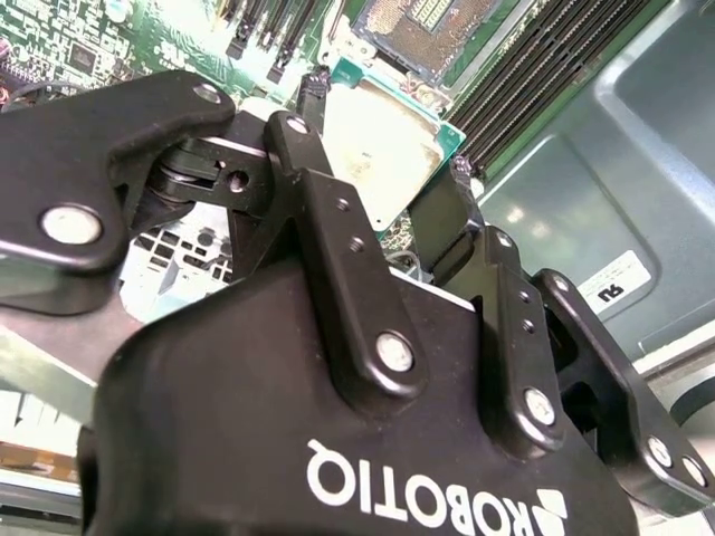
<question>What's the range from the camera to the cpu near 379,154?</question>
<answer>15.5 cm</answer>
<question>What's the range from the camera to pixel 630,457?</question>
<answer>9.1 cm</answer>
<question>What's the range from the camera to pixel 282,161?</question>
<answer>10.6 cm</answer>
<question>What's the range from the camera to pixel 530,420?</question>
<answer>7.5 cm</answer>
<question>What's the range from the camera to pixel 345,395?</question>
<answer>6.8 cm</answer>
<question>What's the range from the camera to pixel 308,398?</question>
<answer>6.6 cm</answer>
